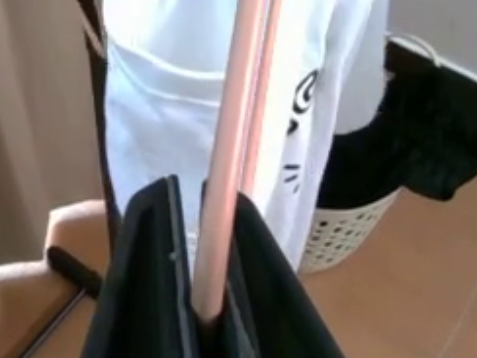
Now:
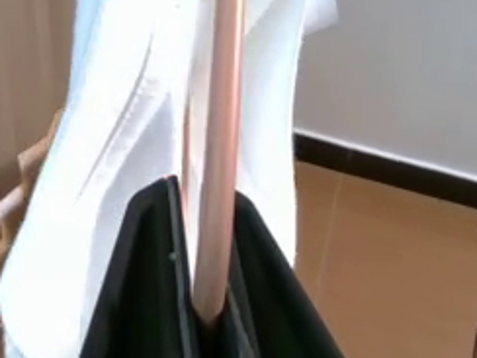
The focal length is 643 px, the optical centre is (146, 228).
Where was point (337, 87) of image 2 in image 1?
out of view
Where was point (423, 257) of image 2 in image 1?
out of view
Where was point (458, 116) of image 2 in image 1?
out of view
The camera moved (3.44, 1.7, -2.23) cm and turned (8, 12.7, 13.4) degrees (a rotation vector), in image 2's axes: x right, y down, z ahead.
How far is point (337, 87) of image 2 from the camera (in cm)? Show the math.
Same point in image 1: out of view, so can't triangulate
Depth by eye ≈ 162.8 cm
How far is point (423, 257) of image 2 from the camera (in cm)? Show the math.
Same point in image 1: out of view, so can't triangulate
Depth by eye ≈ 159.5 cm
